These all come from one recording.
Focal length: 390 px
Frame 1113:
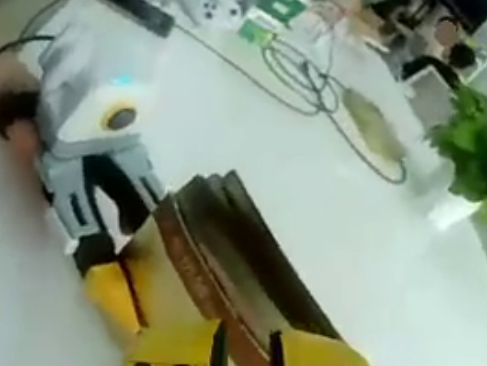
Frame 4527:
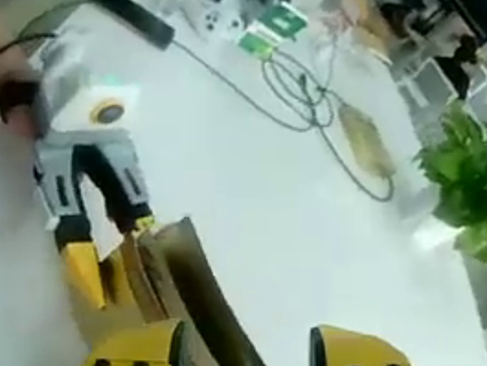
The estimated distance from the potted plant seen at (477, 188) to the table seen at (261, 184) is 0.470m.
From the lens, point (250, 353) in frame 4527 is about 0.216m away.
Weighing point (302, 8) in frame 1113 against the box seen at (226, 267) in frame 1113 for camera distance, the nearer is the box seen at (226, 267) in frame 1113.
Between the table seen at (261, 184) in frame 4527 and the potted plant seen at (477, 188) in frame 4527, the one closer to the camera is the table.
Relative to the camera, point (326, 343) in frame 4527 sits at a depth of 0.096m.
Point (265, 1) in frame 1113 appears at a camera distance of 0.729m.
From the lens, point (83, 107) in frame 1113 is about 0.221m away.
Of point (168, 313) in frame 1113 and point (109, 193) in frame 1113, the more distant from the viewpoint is point (109, 193) in frame 1113.
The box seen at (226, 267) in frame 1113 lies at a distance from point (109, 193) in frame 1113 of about 0.143m.
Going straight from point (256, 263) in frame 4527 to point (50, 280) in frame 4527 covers 0.270m.
